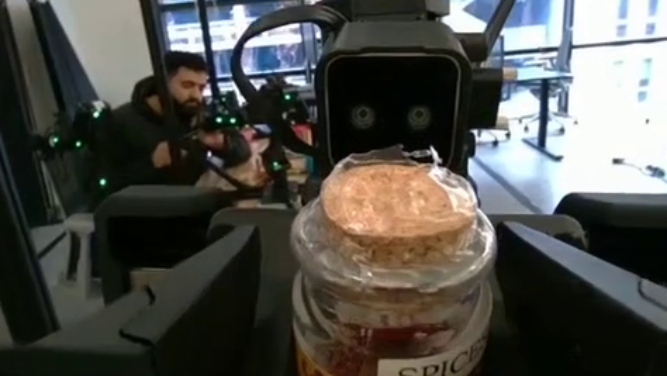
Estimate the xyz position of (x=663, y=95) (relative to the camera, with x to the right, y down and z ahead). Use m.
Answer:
(2.900, -0.815, 3.908)

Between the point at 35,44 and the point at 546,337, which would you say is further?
the point at 35,44

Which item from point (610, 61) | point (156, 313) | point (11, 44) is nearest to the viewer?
point (156, 313)

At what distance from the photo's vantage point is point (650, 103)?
3.945 m

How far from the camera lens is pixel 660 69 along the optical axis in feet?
12.595

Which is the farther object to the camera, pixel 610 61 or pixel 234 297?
pixel 610 61

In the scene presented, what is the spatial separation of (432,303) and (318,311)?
0.020 metres

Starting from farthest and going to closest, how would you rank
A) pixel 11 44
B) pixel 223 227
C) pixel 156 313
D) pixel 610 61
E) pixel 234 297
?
pixel 610 61 > pixel 11 44 > pixel 223 227 > pixel 234 297 > pixel 156 313

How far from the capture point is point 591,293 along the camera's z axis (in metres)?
0.072

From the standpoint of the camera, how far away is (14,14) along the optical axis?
239.5cm

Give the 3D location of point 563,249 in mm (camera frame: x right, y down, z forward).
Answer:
(45, 12, 88)

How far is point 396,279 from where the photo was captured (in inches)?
2.85

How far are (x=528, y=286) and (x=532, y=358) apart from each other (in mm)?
14

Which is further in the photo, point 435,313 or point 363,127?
point 363,127

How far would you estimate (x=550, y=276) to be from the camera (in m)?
0.083

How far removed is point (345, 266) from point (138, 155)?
168.4 centimetres

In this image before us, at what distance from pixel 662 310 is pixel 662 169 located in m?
4.144

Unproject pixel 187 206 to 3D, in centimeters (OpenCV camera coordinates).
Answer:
(-4.8, 0.6, 15.3)

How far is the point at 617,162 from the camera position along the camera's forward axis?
3.664m

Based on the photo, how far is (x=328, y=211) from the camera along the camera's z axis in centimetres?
8.0

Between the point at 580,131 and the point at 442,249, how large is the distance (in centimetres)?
474.3

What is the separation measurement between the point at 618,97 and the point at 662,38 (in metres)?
0.576

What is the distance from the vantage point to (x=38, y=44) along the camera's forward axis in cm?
251.8
